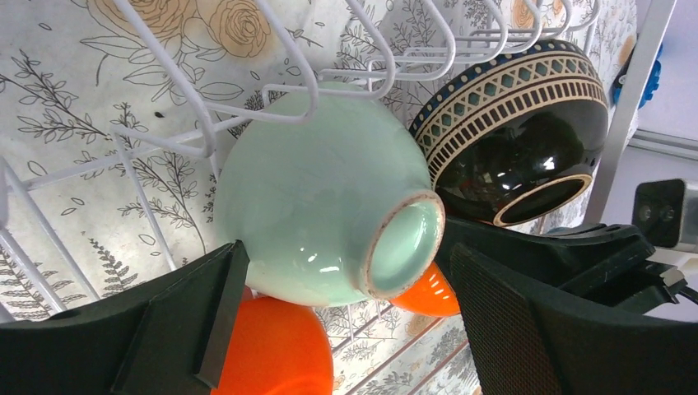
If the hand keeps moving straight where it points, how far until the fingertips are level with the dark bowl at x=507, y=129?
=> 0.049 meters.
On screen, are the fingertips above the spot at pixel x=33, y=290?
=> Yes.
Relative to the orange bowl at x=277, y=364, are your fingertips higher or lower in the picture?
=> Higher.
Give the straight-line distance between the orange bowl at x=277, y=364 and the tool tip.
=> 0.071 meters.
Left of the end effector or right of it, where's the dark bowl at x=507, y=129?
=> Right.
